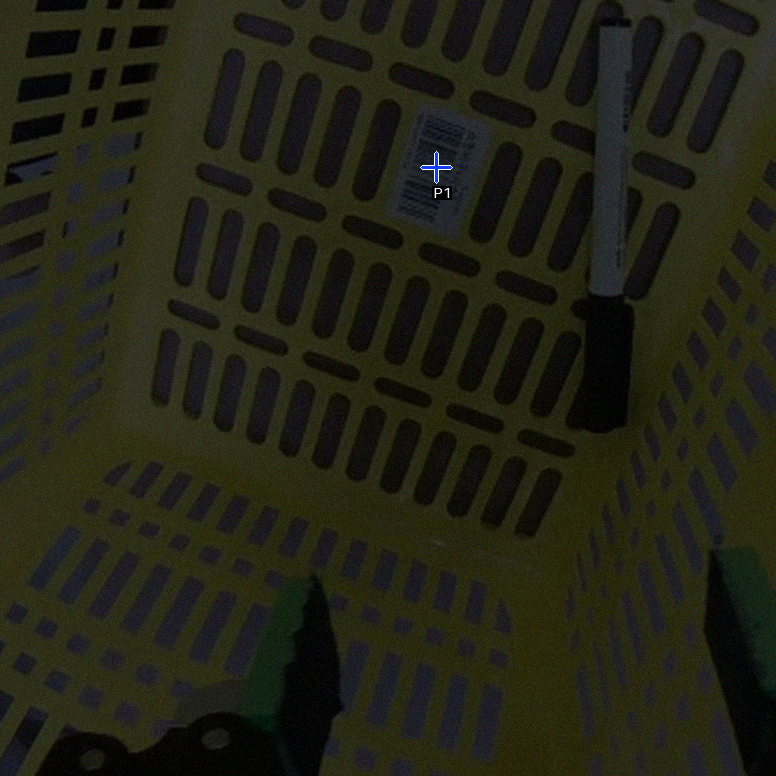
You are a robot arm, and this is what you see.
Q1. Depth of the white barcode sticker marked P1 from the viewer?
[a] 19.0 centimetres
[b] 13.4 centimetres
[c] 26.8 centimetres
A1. [c] 26.8 centimetres

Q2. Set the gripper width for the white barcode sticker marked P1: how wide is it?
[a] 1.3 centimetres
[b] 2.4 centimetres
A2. [b] 2.4 centimetres

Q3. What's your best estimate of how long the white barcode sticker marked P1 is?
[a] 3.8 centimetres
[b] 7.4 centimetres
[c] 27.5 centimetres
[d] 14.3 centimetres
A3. [a] 3.8 centimetres

